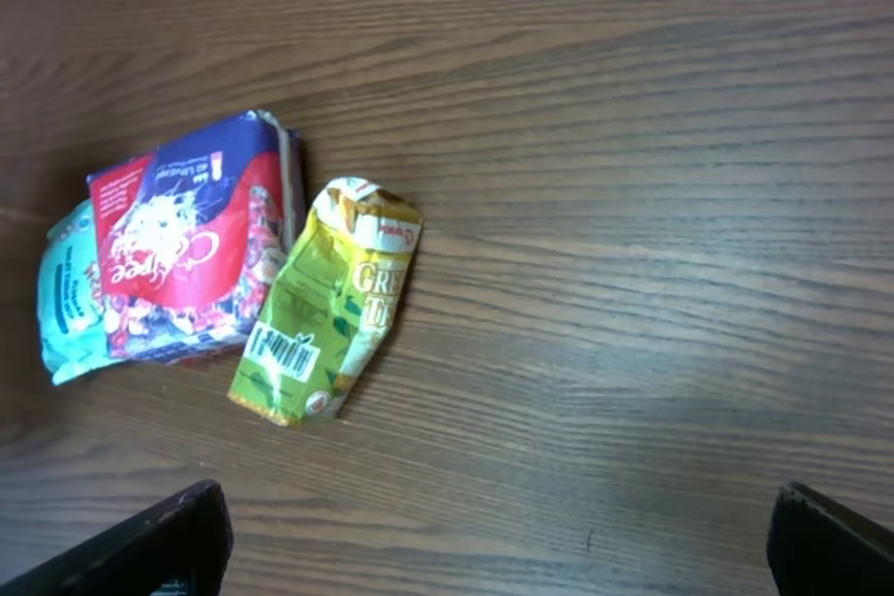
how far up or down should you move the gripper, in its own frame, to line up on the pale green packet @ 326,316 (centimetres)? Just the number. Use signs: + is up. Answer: -5.6
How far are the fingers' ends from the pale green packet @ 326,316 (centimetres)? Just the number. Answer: 22.2
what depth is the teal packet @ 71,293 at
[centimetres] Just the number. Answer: 36.2
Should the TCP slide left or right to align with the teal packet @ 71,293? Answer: left
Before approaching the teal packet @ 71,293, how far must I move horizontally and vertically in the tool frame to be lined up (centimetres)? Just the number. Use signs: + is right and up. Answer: [-27.9, -7.1]
